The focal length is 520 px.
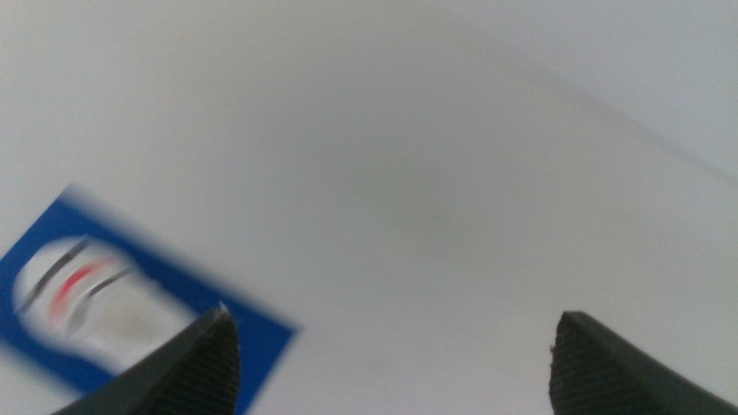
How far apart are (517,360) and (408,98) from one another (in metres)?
0.238

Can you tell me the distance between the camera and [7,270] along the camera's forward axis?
1.107 feet

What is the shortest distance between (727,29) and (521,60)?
0.154m

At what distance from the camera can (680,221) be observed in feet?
1.497

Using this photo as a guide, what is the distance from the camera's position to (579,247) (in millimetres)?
434

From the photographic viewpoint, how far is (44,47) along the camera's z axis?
407mm

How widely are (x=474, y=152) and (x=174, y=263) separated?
10.39 inches

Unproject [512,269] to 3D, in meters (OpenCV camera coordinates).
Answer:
(0.115, 0.050, 0.419)

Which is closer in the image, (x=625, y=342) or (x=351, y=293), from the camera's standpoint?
(x=625, y=342)

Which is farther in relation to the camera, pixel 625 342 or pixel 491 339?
pixel 491 339

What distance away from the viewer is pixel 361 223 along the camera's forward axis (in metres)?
0.421

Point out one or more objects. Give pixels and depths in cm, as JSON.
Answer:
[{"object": "shoe", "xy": [87, 303], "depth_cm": 32.4}]

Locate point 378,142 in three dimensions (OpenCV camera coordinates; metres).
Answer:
(0.008, -0.056, 0.455)

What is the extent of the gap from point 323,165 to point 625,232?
26.3 cm

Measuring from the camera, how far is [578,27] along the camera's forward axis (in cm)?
41.7

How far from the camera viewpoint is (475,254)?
421mm

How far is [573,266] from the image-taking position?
0.426m

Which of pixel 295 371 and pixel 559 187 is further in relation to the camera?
pixel 559 187
